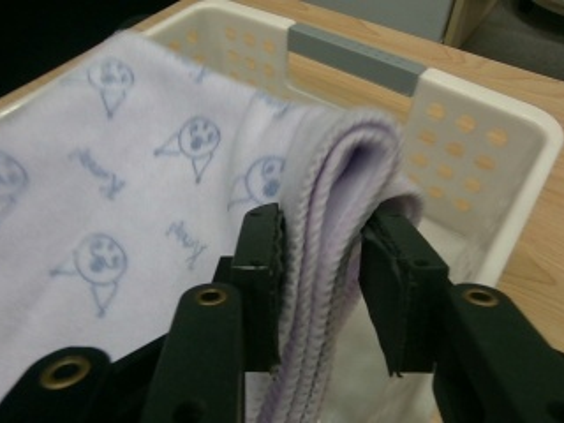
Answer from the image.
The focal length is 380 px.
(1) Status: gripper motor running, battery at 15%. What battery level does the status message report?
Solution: The status message reports a battery level of 15%.
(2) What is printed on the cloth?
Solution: The cloth has blue cartoon figures with round faces and some blue lettering.
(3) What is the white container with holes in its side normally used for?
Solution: Holding or carrying items
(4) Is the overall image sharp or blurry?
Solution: Blurry
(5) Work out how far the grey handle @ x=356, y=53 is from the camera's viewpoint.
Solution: about 0.19 m
